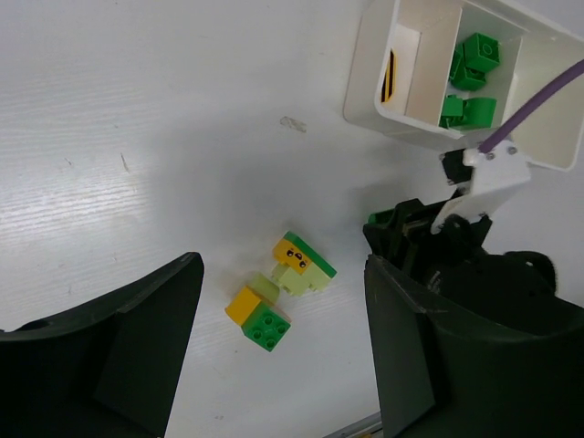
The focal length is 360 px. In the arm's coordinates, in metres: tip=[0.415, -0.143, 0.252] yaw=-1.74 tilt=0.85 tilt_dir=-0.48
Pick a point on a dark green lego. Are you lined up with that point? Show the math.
Dark green lego: at (481, 49)
Spot straight below the gripper: (211, 219)
Gap right in the picture ≈ 0.292 m
Gap up in the picture ≈ 0.190 m
Picture right, in the arm's axes = (cos(yaw), sin(yaw)) = (cos(-1.74), sin(-1.74)) = (-0.168, -0.986)
Picture up, in the arm's axes = (-sin(yaw), cos(yaw)) = (0.986, -0.168)
Move = gap right × picture right + gap up × picture up = 0.292 × (-0.168, -0.986) + 0.190 × (0.986, -0.168) = (0.138, -0.320) m
New position = tip + move = (0.415, -0.143) + (0.138, -0.320) = (0.553, -0.463) m
Length of the move = √(0.138² + (-0.320)²) = 0.348 m
Lined up (within 0.02 m)? 0.348 ≥ 0.02, so no
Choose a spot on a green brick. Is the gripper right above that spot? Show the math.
Green brick: at (265, 328)
Spot straight below the gripper: (211, 219)
Gap right in the picture ≈ 0.038 m
Gap up in the picture ≈ -0.094 m
Picture right, in the arm's axes = (cos(yaw), sin(yaw)) = (cos(-1.74), sin(-1.74)) = (-0.168, -0.986)
Picture up, in the arm's axes = (-sin(yaw), cos(yaw)) = (0.986, -0.168)
Move = gap right × picture right + gap up × picture up = 0.038 × (-0.168, -0.986) + (-0.094) × (0.986, -0.168) = (-0.099, -0.022) m
New position = tip + move = (0.415, -0.143) + (-0.099, -0.022) = (0.316, -0.165) m
Length of the move = √((-0.099)² + (-0.022)²) = 0.101 m
Lined up (within 0.02 m)? 0.101 ≥ 0.02, so no
